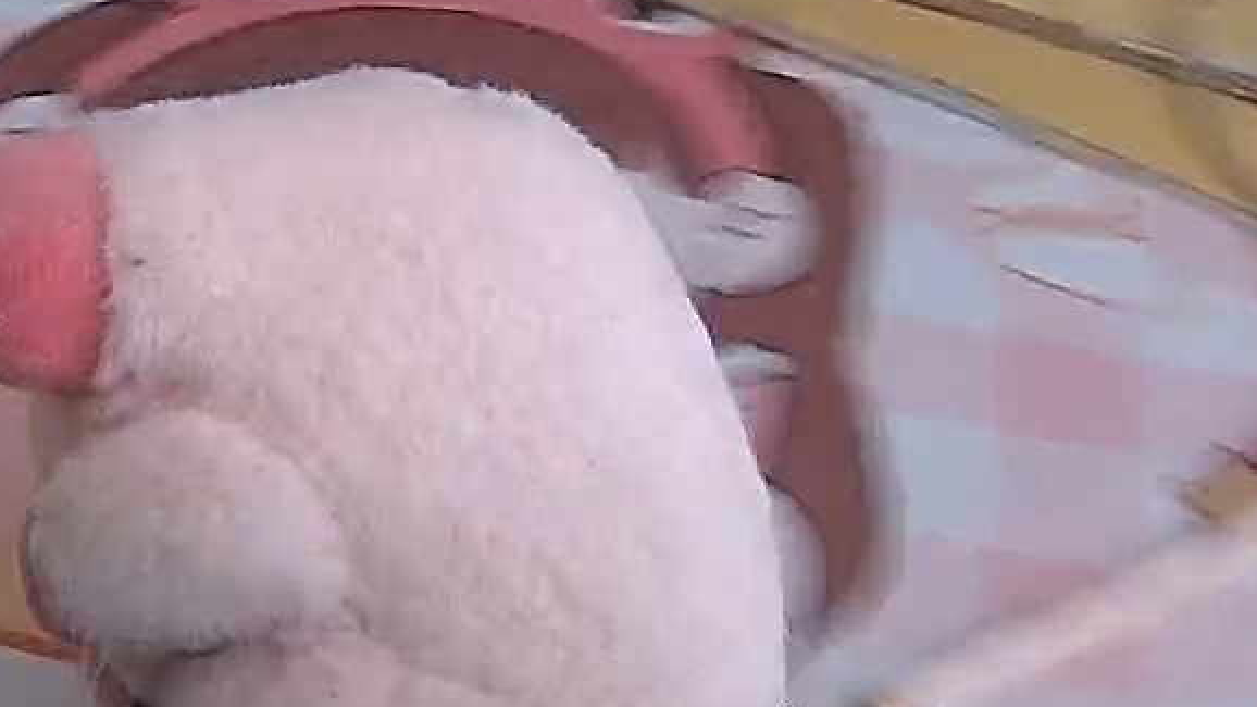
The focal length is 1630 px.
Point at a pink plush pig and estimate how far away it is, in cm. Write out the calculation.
Position in the image: (429, 518)
Endpoints: (129, 699), (778, 524)
Size in pixels = sqrt((778 - 129)^2 + (699 - 524)^2) = 672 px
Physical size ≈ 4.8 cm
Distance from the camera = focal length * physical size / size in pixels = 1630 * 4.8 / 672 = 11.6 cm
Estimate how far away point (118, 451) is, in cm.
10.9
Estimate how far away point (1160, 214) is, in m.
0.31
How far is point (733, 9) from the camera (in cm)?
35.6
